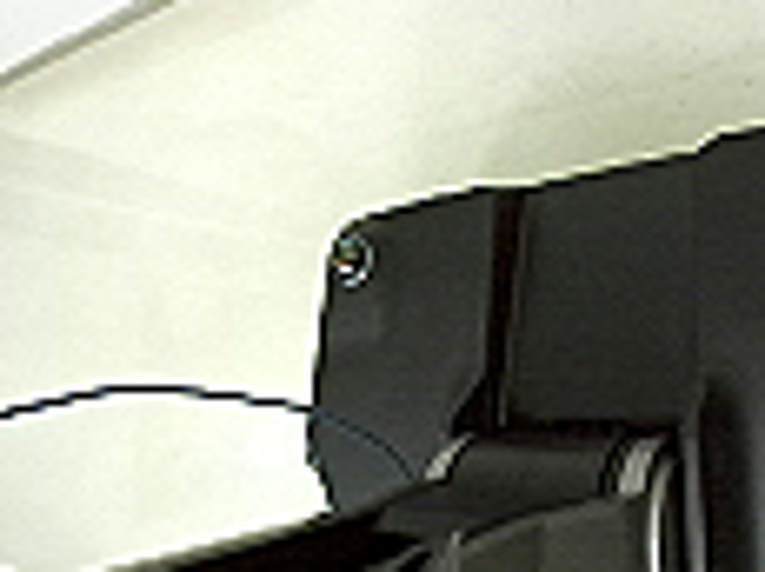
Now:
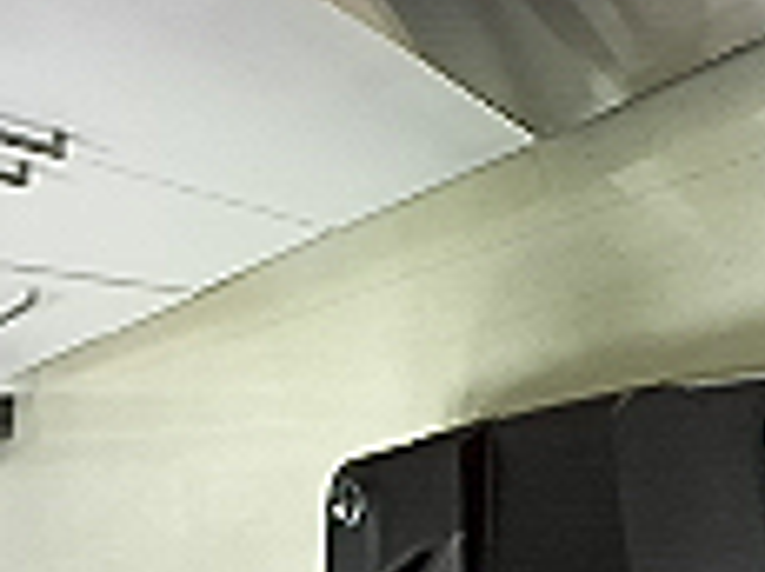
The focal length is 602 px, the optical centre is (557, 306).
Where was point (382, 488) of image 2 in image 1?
[397, 245]
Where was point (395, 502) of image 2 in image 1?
[413, 261]
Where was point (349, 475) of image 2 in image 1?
[357, 230]
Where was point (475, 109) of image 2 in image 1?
out of view
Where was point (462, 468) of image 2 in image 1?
[496, 225]
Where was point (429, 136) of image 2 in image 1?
out of view
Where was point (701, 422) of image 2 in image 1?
out of view
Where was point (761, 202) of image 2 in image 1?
out of view
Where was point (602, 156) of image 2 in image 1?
out of view
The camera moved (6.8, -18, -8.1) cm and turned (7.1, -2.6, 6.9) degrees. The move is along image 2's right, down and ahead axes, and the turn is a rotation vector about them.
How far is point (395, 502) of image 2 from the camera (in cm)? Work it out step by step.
In image 1: (413, 261)
Lens distortion: small
Without the rotation = (413, 261) rotated by (-7.1, 2.6, -6.9) degrees = (442, 351)
Parallax in y = 351 - 502 = -151 px
Pixels from centre = 351 - 306 = 45 px
Depth = (focal length * move down - pixels from centre * move ahead) / parallax = (602 * (-18) - 45 * (-8.1)) / (-151) = (-10836 - (-364.5)) / (-151) = -10471.5 / (-151) = 69.3 cm
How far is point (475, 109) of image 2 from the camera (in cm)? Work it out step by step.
In image 1: out of view, so can't triangulate
Estimated depth ~ 78.4 cm
